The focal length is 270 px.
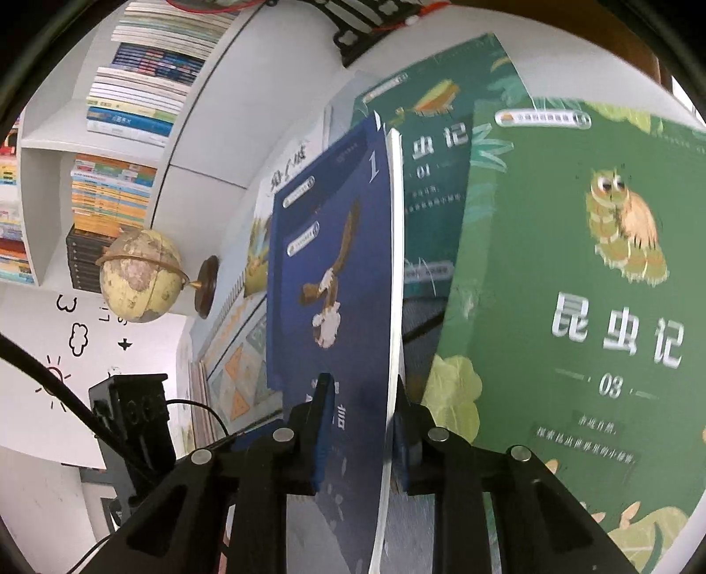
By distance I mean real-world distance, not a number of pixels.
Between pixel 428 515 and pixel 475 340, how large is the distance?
107mm

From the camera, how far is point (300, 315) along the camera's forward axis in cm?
20.6

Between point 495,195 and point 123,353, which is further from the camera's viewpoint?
point 123,353

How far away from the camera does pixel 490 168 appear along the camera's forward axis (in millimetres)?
116

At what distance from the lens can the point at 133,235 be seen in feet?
1.19

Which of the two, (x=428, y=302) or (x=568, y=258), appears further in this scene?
(x=428, y=302)

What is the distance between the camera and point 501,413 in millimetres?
99

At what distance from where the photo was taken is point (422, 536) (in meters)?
0.12

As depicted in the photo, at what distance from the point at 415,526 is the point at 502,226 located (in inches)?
6.93

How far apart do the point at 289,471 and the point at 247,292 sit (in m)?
0.31

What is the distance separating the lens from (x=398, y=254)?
0.11m

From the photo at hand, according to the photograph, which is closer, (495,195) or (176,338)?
(495,195)

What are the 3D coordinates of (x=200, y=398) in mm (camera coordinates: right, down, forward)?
(-292, 163, 433)

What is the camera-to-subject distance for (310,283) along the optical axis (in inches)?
7.76

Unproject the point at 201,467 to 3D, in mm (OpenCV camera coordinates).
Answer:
(-45, 45, 60)

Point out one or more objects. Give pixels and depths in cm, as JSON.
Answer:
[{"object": "globe", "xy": [141, 274], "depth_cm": 36.0}]

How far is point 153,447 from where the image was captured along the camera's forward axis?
14.7cm

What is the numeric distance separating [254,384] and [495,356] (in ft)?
0.89
